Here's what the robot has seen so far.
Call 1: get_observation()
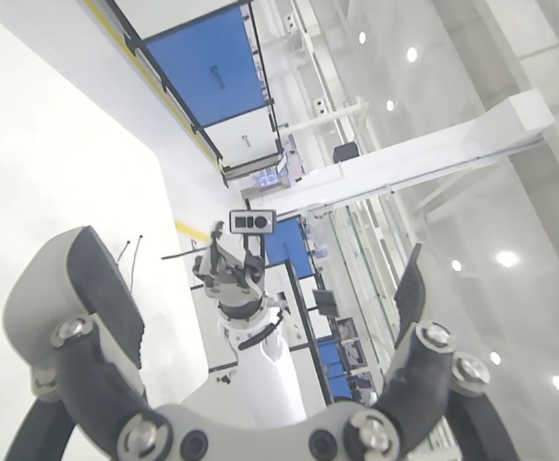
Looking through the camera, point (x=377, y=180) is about 3.43 metres away.
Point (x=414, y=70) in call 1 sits 3.90 metres from the camera.
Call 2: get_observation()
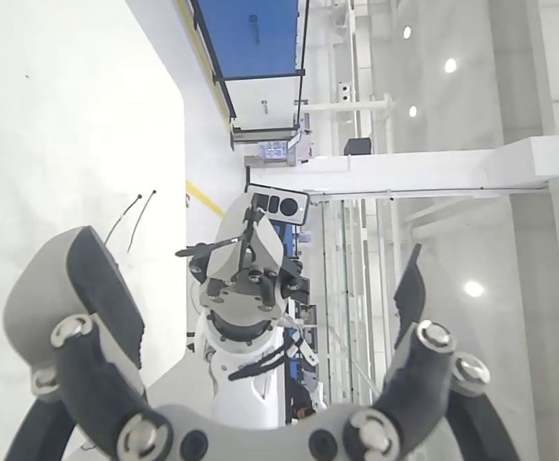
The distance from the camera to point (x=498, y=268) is 3.52 metres.
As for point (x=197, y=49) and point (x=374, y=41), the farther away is point (x=374, y=41).
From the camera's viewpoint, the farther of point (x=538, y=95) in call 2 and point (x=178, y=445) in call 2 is point (x=538, y=95) in call 2.
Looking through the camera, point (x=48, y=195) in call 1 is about 0.37 metres away.
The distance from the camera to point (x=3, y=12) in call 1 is 0.86 metres.
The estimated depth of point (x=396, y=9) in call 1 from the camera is 3.86 metres.
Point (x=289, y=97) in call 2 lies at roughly 2.48 metres from the camera.
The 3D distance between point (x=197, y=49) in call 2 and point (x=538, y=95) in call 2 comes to 3.17 metres.
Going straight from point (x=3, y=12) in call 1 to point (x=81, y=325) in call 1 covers 1.36 metres.
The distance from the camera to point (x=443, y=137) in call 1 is 3.31 metres.
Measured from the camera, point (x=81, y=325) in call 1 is 0.07 metres away.
